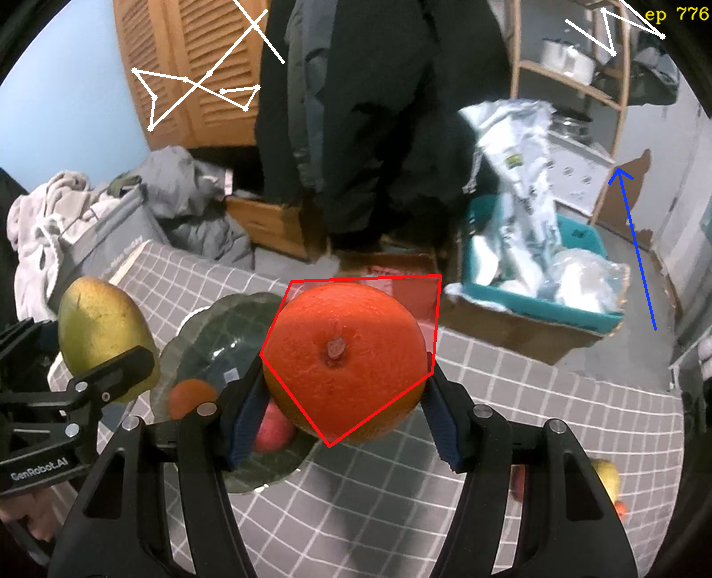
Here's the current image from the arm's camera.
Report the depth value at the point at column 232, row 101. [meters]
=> 0.562 m.
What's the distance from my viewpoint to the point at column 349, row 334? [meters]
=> 0.083 m.
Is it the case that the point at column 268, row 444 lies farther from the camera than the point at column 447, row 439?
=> Yes.
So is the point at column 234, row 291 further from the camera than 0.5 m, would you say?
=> No.
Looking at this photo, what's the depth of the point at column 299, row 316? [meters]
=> 0.092 m.
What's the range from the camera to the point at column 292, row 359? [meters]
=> 0.084 m.
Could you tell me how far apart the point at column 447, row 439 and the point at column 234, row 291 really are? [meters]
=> 0.385 m.
